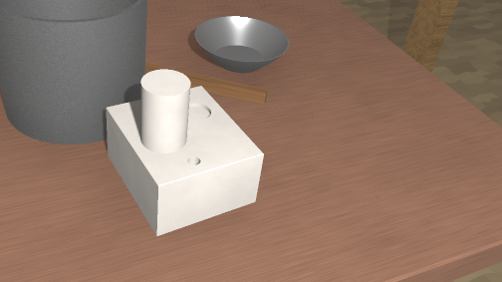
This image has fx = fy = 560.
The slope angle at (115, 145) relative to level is 90 degrees.
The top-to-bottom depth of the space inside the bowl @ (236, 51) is 0.023 m.
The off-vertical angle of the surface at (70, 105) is 1 degree.
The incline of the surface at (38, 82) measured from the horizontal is 89 degrees.
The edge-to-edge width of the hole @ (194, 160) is 0.008 m.
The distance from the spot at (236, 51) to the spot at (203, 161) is 0.231 m.
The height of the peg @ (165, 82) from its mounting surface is 0.046 m.
